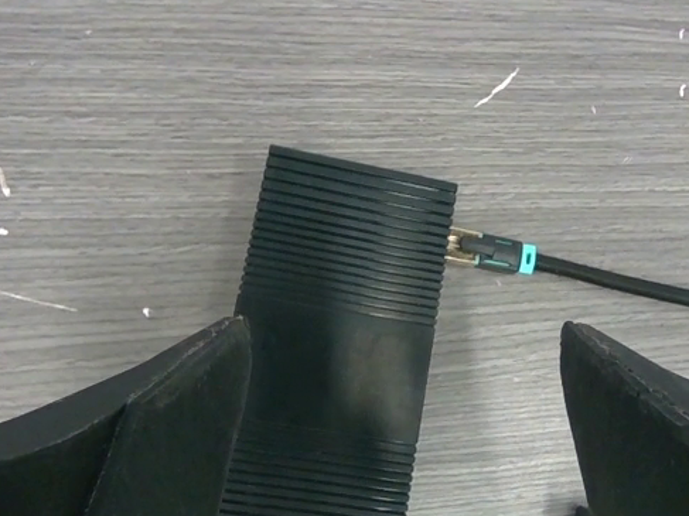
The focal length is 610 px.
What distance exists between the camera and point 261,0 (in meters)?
0.24

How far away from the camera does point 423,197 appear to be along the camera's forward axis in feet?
0.68

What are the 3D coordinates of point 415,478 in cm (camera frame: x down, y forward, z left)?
(7.9, 21.7, -2.6)

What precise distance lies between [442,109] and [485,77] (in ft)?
0.08

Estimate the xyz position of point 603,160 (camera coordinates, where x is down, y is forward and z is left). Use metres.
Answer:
(-0.040, 0.241, -0.107)

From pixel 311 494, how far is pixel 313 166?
0.10m

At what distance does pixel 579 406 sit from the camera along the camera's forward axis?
128 mm

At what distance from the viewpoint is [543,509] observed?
21.7 cm

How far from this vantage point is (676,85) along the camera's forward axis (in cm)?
24.9

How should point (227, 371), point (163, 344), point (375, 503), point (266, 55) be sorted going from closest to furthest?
point (227, 371) < point (375, 503) < point (163, 344) < point (266, 55)

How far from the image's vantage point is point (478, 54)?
0.25 metres

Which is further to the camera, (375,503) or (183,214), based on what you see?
(183,214)

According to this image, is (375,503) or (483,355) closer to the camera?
(375,503)

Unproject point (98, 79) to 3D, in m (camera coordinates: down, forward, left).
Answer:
(-0.065, 0.235, 0.089)

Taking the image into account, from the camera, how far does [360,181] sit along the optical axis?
0.678 feet

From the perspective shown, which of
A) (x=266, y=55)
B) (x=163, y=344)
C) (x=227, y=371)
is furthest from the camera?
(x=266, y=55)

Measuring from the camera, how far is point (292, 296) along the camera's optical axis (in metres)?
0.20

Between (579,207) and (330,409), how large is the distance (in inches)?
5.03

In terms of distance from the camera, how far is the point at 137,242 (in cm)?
22.6

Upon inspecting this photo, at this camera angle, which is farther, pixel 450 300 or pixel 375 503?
pixel 450 300

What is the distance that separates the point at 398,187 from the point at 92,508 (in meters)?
0.15

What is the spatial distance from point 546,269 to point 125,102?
169 millimetres

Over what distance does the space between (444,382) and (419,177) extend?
0.08 meters
